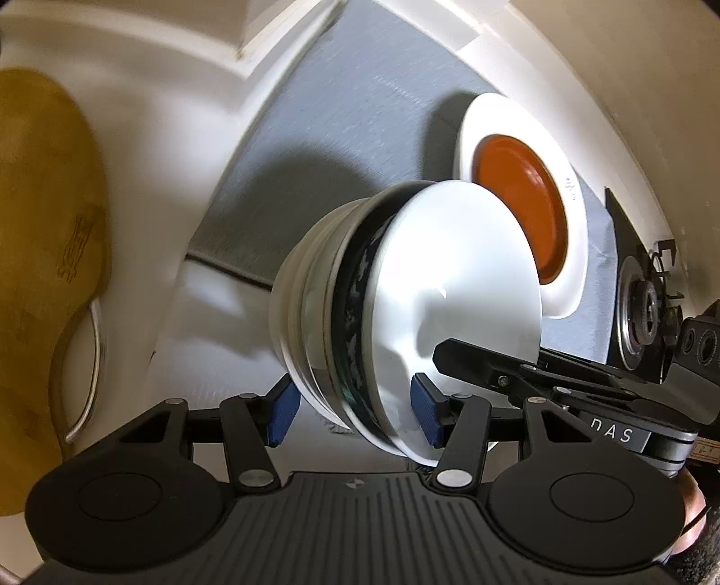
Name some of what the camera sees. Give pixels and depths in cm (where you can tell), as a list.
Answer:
- wooden cutting board [40,225]
- orange plate [522,206]: 30.8 cm
- gas burner [643,311]: 42.6 cm

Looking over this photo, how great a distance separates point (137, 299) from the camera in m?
0.178

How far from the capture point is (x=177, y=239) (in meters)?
0.189

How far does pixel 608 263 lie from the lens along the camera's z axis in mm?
413

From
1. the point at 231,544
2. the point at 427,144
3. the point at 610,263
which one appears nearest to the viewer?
the point at 231,544

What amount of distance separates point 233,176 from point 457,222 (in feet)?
0.480

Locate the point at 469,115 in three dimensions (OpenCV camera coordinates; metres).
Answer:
(0.097, -0.161, 0.249)

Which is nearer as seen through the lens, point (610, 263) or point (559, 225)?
point (559, 225)

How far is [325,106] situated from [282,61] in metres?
0.053

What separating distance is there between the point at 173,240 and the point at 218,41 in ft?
0.428

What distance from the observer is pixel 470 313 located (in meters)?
0.167

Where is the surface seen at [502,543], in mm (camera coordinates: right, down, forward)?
(24, 40, 42)

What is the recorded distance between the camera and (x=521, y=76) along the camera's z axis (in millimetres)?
363

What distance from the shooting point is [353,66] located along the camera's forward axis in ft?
0.775

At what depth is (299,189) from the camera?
0.221 m

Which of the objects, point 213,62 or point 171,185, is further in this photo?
point 171,185

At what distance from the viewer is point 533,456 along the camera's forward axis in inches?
2.49

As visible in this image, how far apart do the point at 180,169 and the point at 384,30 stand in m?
0.234
